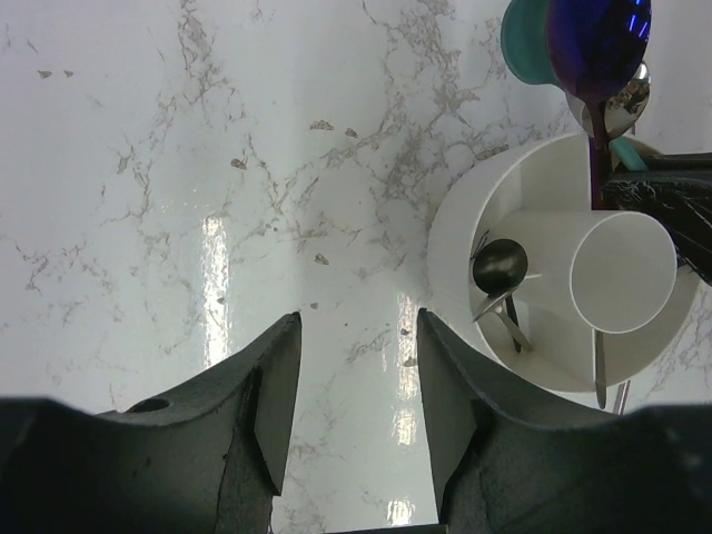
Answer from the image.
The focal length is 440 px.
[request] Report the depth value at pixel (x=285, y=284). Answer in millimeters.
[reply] approx. 309 mm
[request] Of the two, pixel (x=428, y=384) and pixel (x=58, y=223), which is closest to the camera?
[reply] pixel (x=428, y=384)
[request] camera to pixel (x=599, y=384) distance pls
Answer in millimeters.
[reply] approx. 249 mm
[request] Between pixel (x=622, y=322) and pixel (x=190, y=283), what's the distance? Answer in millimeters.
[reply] approx. 264 mm
